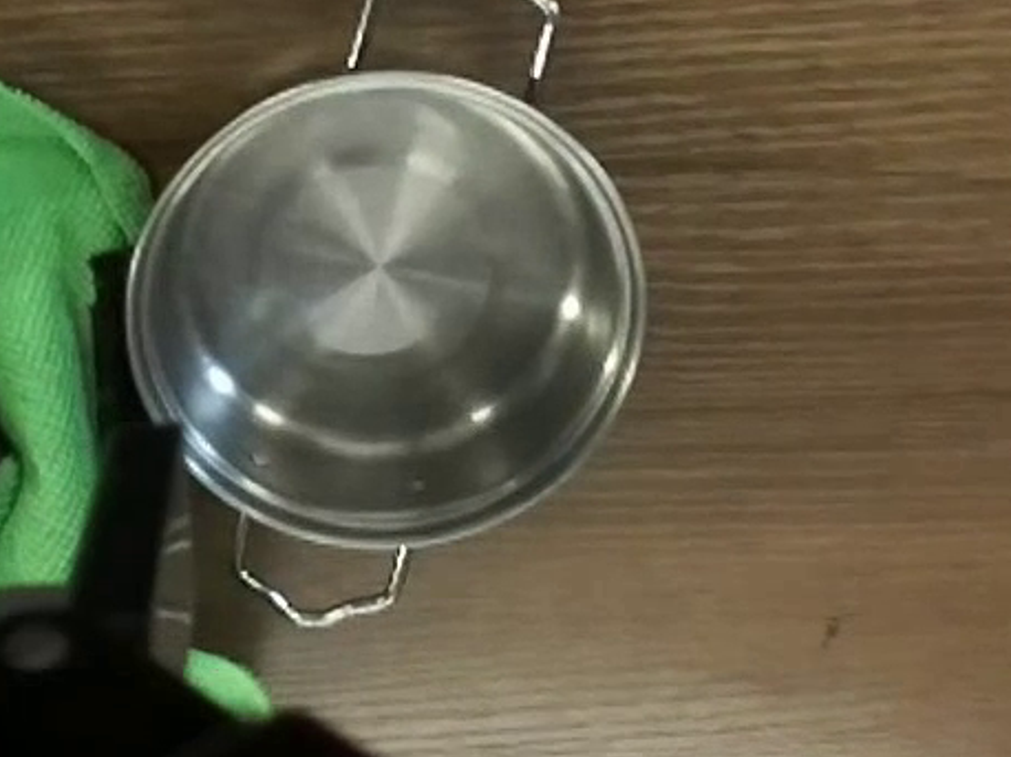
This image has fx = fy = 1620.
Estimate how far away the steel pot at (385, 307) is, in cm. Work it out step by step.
Real size: about 9.7 cm
Opposite edges: (268, 100), (542, 498)
Size in the image = sqrt((542 - 268)^2 + (498 - 100)^2) = 483 px
Distance from the camera = focal length * real size / size in the image = 1620 * 9.7 / 483 = 32.5 cm
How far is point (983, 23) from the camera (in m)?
0.320
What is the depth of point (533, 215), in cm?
31.5
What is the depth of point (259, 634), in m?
0.369
